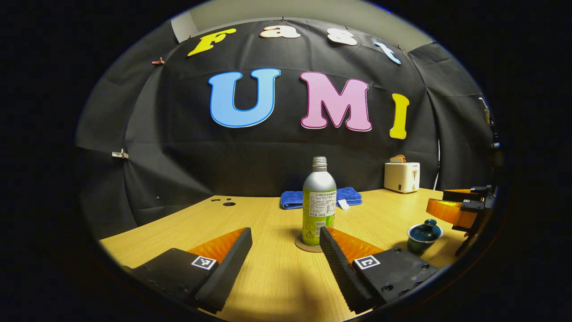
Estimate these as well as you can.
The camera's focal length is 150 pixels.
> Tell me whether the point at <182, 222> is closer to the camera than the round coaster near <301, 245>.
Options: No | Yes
No
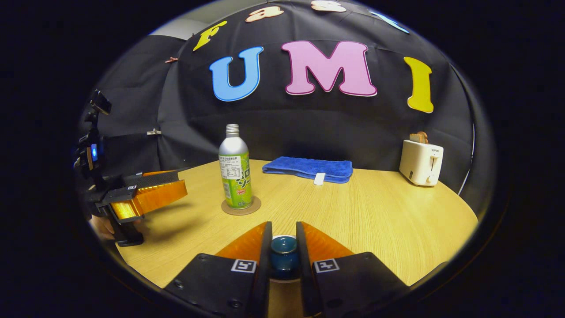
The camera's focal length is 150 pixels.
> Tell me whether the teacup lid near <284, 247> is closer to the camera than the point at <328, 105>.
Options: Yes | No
Yes
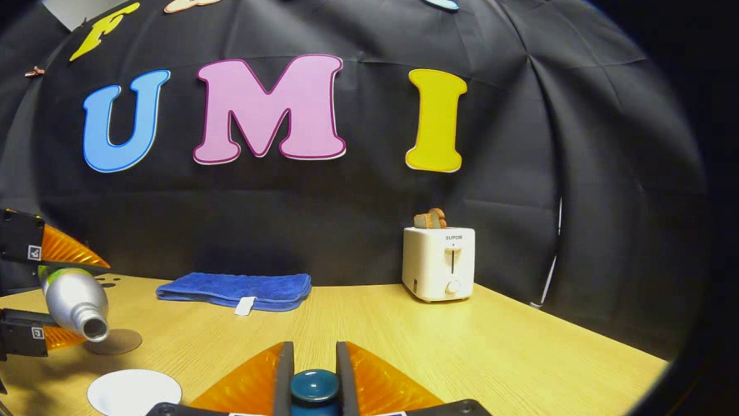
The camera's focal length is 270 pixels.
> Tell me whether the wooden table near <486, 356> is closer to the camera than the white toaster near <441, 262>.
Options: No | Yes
Yes
